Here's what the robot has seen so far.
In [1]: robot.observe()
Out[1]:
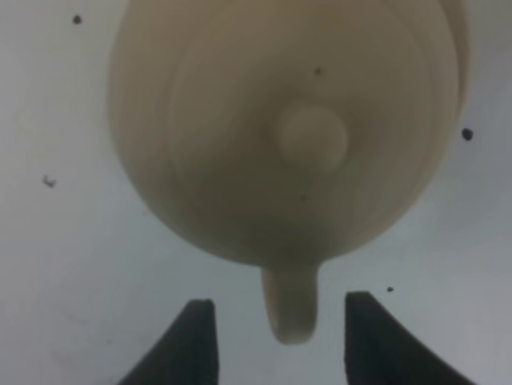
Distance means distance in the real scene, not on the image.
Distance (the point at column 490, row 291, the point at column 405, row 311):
34mm
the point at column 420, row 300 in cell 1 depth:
197mm
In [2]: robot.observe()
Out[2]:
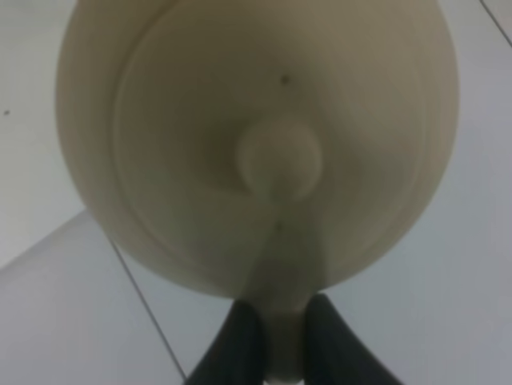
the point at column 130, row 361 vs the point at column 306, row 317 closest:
the point at column 306, row 317
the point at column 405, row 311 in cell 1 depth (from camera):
198mm
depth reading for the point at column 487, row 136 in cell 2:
417mm
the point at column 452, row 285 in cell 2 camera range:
423mm
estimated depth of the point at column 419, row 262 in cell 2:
430mm
